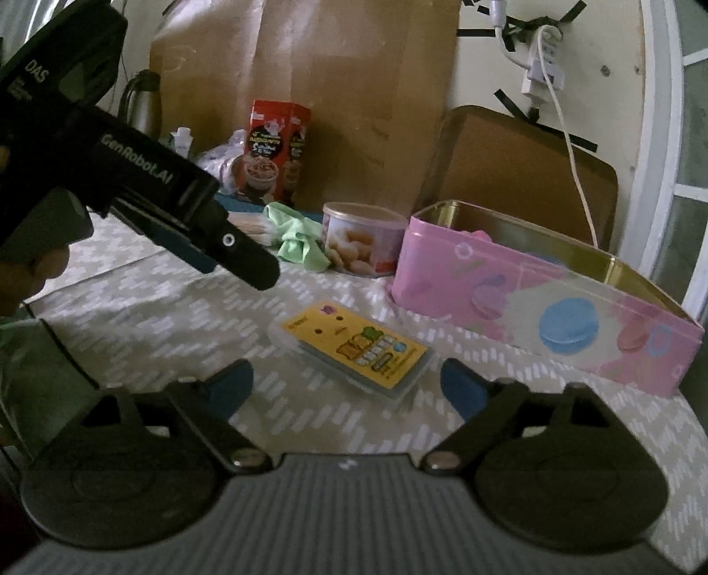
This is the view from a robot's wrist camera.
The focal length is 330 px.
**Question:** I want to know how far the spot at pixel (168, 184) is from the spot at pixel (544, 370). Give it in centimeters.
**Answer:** My estimate is 23.5 cm.

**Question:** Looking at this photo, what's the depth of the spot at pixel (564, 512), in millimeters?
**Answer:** Estimated at 34 mm.

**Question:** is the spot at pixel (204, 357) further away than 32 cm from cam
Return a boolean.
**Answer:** false

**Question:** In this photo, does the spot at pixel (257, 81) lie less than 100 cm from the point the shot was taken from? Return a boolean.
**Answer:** true

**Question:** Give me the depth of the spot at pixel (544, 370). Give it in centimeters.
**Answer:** Roughly 19.0 cm from the viewpoint.

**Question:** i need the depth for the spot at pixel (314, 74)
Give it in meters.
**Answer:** Roughly 0.534 m from the viewpoint.

